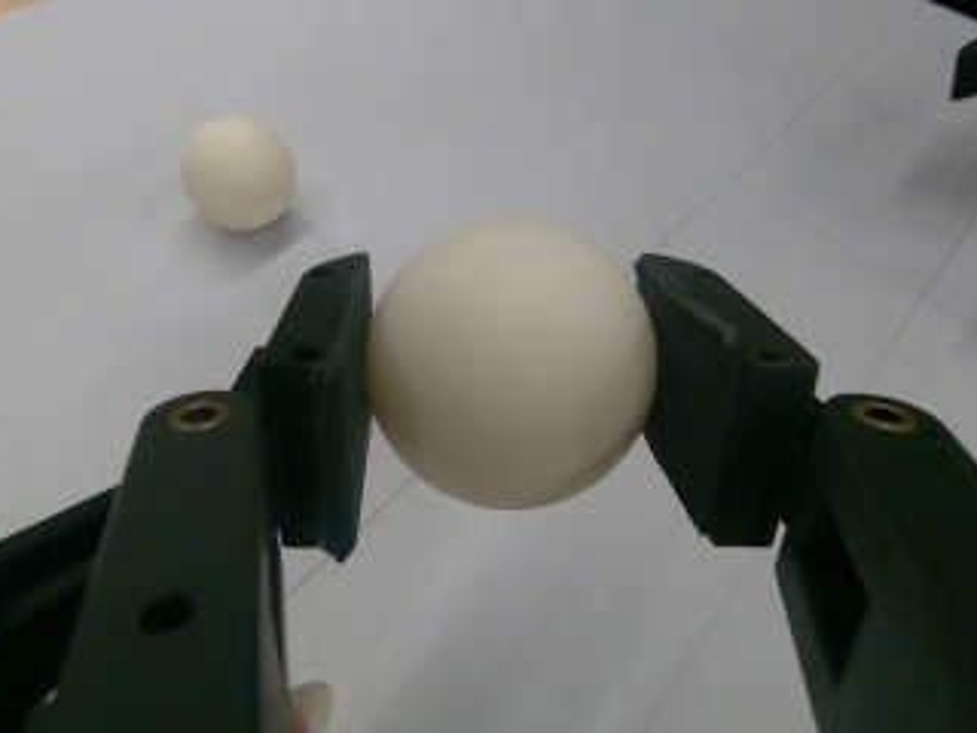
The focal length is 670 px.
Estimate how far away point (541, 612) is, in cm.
18.6
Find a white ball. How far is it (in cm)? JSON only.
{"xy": [239, 163], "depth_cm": 22.5}
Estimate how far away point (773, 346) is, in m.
0.082
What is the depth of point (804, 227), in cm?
28.8
